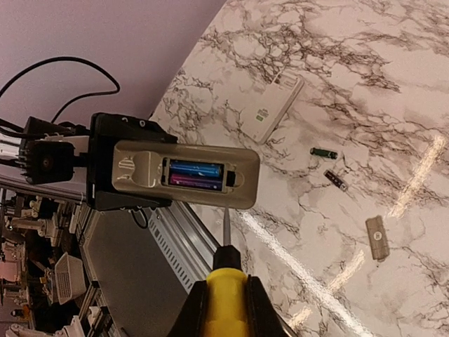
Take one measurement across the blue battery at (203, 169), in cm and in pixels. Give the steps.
Actual span ≈ 4.2 cm
Edge pixels: (170, 166), (222, 171)
Span in pixels = √((222 - 170)² + (171 - 166)²) = 52 px
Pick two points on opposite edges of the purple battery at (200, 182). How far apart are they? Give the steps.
Actual span ≈ 4.3 cm
Edge pixels: (170, 178), (222, 185)
Span in pixels = √((222 - 170)² + (185 - 178)²) = 52 px
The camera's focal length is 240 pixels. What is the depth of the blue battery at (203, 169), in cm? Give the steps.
Distance = focal length · actual span / span in pixels = 240 · 4.2 / 52 = 19.4 cm
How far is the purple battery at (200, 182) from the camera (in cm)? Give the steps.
Distance = focal length · actual span / span in pixels = 240 · 4.3 / 52 = 19.8 cm
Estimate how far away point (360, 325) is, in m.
0.243
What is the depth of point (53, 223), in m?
1.139
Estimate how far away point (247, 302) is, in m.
0.080
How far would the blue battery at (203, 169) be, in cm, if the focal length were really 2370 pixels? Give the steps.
Distance = focal length · actual span / span in pixels = 2370 · 4.2 / 52 = 191.4 cm
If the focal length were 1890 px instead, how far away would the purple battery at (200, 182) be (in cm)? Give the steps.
Distance = focal length · actual span / span in pixels = 1890 · 4.3 / 52 = 156.3 cm
